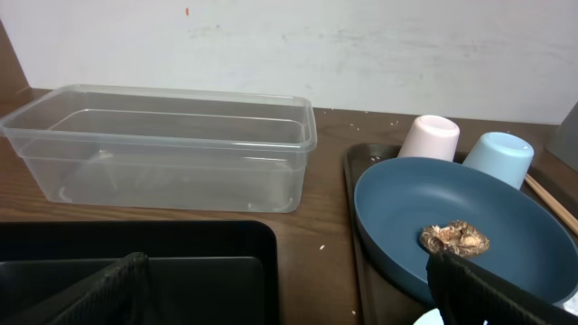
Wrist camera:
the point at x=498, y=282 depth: 7.0 cm.
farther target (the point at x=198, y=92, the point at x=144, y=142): The point at x=198, y=92.
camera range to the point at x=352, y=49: 54.0 cm.
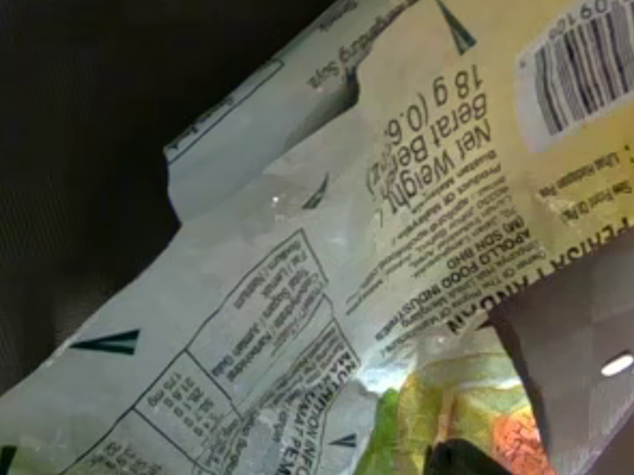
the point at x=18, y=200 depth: 8.0 cm.
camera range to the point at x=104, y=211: 8.4 cm.
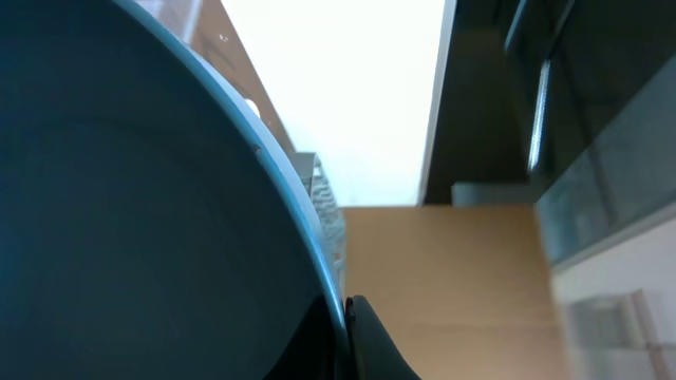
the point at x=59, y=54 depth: 10.2 cm.
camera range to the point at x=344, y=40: 60.2 cm.
